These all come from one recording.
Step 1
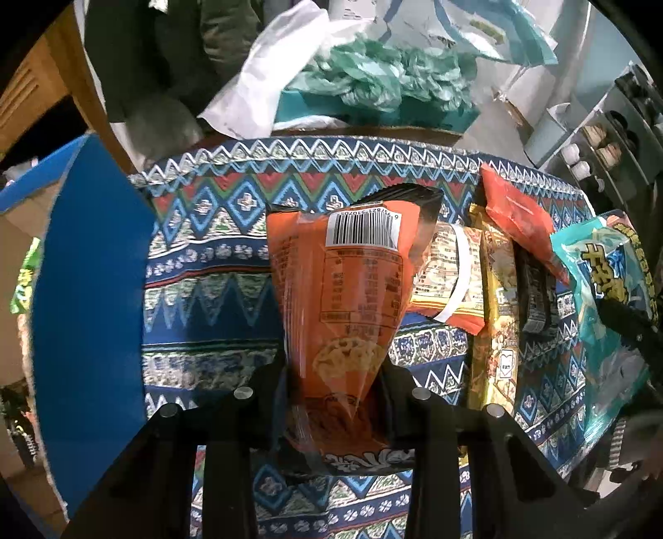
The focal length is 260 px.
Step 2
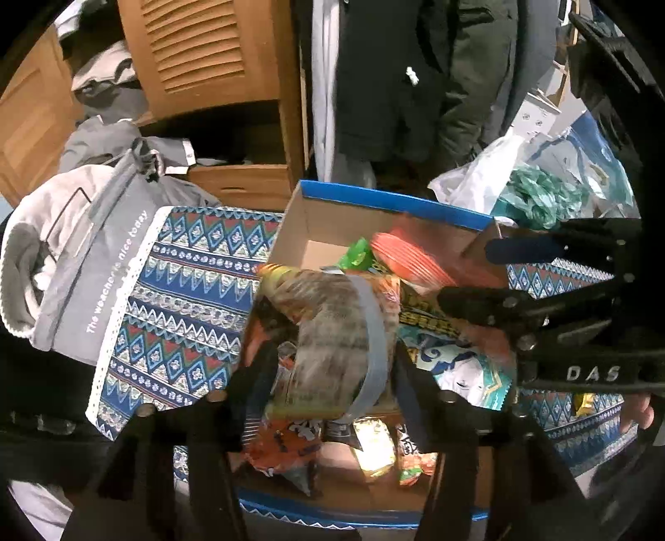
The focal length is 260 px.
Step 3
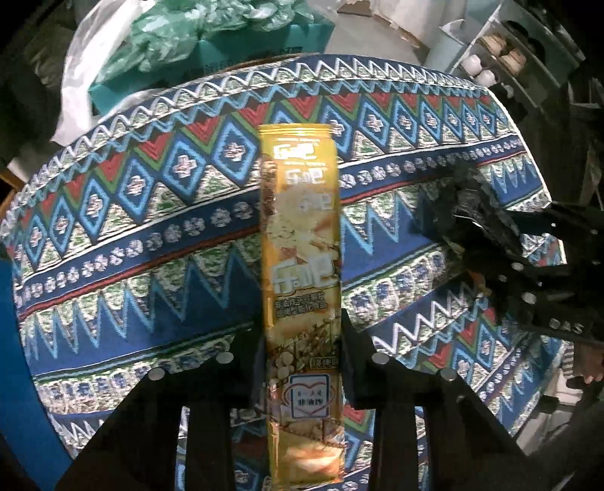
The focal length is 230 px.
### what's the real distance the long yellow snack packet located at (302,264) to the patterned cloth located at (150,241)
Approx. 0.093 m

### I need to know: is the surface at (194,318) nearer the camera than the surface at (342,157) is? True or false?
True

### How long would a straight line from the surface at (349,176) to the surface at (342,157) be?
Approx. 0.015 m

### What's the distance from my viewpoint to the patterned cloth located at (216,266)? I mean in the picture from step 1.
Approx. 0.163 m

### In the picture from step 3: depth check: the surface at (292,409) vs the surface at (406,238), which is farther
The surface at (406,238)

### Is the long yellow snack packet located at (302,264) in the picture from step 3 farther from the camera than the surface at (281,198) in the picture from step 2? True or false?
False

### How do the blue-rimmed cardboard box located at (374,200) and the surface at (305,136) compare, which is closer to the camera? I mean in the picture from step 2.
The blue-rimmed cardboard box located at (374,200)

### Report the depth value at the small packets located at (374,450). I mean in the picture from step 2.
Approx. 0.210 m

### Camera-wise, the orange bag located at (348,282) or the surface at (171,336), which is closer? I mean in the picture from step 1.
The orange bag located at (348,282)

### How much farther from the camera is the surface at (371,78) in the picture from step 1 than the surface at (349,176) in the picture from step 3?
0.070 m

